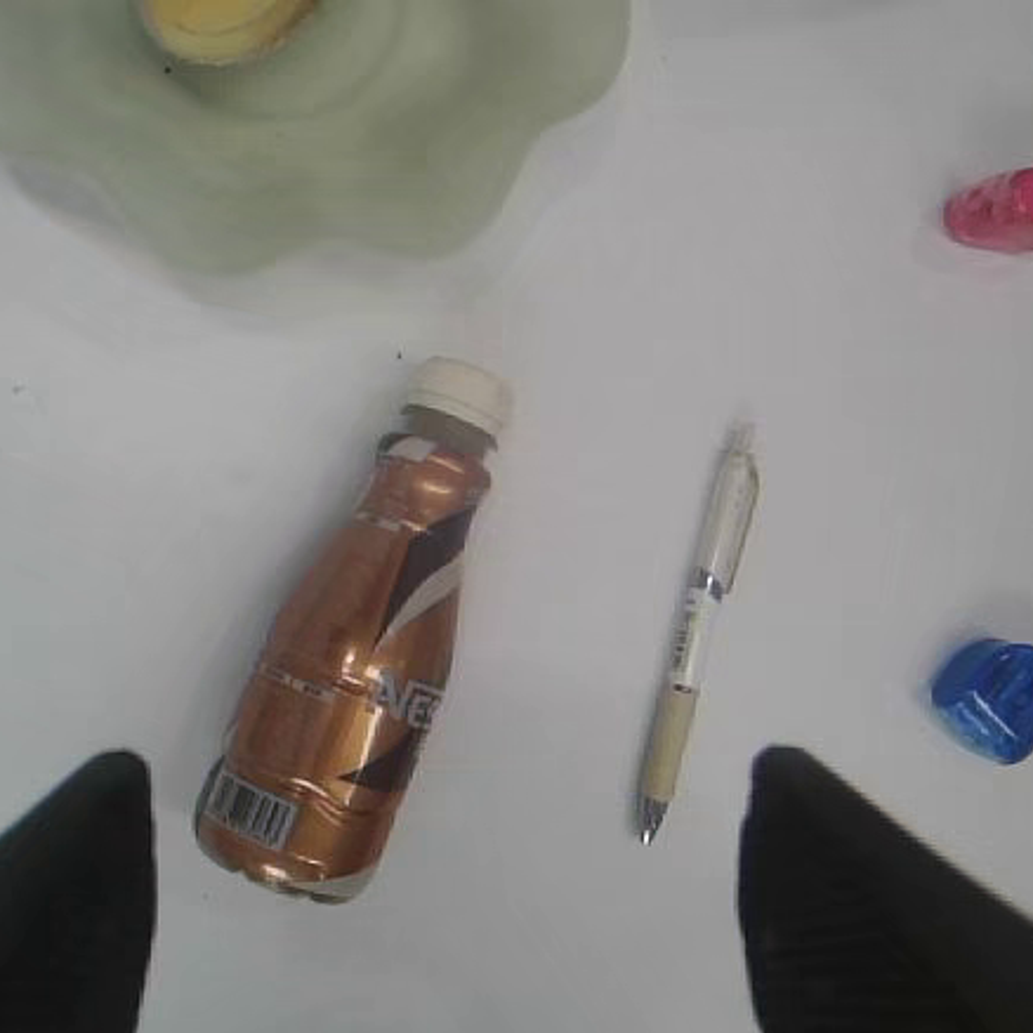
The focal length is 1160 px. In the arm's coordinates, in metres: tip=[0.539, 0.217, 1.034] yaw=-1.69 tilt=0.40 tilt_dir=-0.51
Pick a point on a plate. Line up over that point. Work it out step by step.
Plate: at (380, 166)
Where the gripper would land: (319, 639)
Error right in the image ~ 0.022 m
Error up in the image ~ 0.152 m
Image right, in the arm's axes = (cos(yaw), sin(yaw)) = (cos(-1.69), sin(-1.69)) = (-0.119, -0.993)
Image up, in the arm's axes = (-sin(yaw), cos(yaw)) = (0.993, -0.119)
Move = error right * image right + error up * image up = 0.022 * (-0.119, -0.993) + 0.152 * (0.993, -0.119) = (0.148, -0.040) m
New position = tip + move = (0.539, 0.217) + (0.148, -0.040) = (0.687, 0.177) m
Length of the move = sqrt(0.148**2 + (-0.040)**2) = 0.153 m
Already lined up (within 0.02 m)? 0.153 >= 0.02, so no
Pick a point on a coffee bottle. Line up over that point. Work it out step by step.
Coffee bottle: at (352, 649)
Where the gripper would land: (319, 639)
Error right in the image ~ 0.009 m
Error up in the image ~ -0.003 m
Image right, in the arm's axes = (cos(yaw), sin(yaw)) = (cos(-1.69), sin(-1.69)) = (-0.119, -0.993)
Image up, in the arm's axes = (-sin(yaw), cos(yaw)) = (0.993, -0.119)
Move = error right * image right + error up * image up = 0.009 * (-0.119, -0.993) + (-0.003) * (0.993, -0.119) = (-0.004, -0.009) m
New position = tip + move = (0.539, 0.217) + (-0.004, -0.009) = (0.535, 0.208) m
Length of the move = sqrt((-0.004)**2 + (-0.009)**2) = 0.010 m
Already lined up (within 0.02 m)? 0.010 < 0.02, so yes
